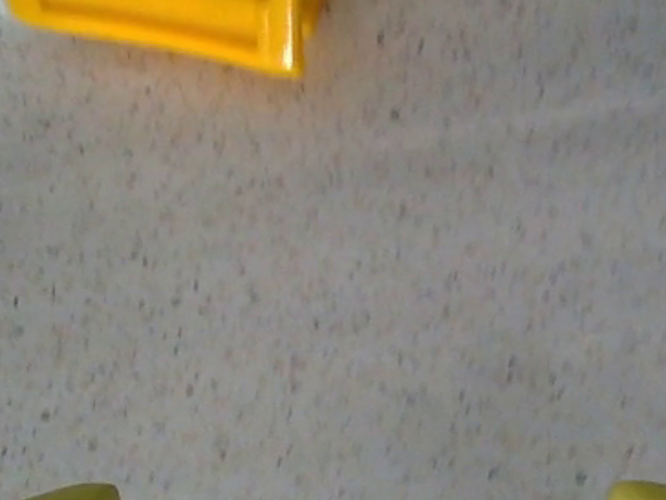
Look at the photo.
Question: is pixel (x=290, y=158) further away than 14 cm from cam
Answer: yes

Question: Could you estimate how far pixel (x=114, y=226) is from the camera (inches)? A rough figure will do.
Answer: 11 in

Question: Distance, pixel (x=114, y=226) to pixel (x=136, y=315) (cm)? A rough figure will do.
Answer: 4 cm

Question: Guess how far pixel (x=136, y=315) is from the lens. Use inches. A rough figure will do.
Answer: 11 in

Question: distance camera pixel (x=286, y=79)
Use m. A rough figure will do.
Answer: 0.28 m

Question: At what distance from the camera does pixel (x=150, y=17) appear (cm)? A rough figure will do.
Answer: 26 cm

